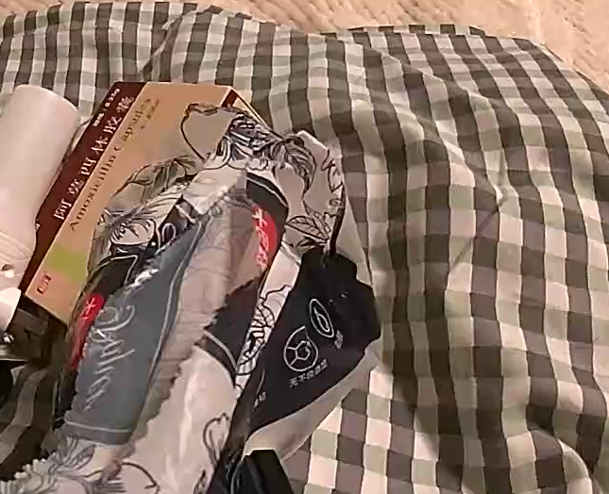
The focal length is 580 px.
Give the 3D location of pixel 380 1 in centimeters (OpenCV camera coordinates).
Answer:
(6.7, -18.8, 42.2)

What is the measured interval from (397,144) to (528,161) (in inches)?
2.19

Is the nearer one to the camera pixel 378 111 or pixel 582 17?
pixel 378 111

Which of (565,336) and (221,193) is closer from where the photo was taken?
(221,193)

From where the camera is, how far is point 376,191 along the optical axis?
0.774 feet

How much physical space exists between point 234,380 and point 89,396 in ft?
0.08

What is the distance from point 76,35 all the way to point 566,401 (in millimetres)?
338

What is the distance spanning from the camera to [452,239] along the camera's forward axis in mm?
211

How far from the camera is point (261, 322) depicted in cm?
10.8

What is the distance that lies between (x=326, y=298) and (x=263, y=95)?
170 mm

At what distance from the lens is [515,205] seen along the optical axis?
21.3 centimetres

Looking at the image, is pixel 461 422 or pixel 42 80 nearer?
pixel 461 422

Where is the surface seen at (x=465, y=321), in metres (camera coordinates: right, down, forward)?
(0.057, 0.024, 0.197)

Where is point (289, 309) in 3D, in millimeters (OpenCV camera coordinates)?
(-3, 13, 118)

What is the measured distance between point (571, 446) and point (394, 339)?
0.257 feet

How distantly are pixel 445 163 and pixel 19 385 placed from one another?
18.6 centimetres

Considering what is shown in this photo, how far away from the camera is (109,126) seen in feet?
0.77

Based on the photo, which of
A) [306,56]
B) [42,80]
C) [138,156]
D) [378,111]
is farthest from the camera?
[42,80]

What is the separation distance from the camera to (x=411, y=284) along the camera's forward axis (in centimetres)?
21.6

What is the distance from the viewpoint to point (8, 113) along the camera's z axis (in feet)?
0.69

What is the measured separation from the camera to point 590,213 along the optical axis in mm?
213

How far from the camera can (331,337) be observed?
0.416 feet

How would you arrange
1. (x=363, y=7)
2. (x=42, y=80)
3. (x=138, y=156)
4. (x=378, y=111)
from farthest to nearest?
1. (x=363, y=7)
2. (x=42, y=80)
3. (x=378, y=111)
4. (x=138, y=156)
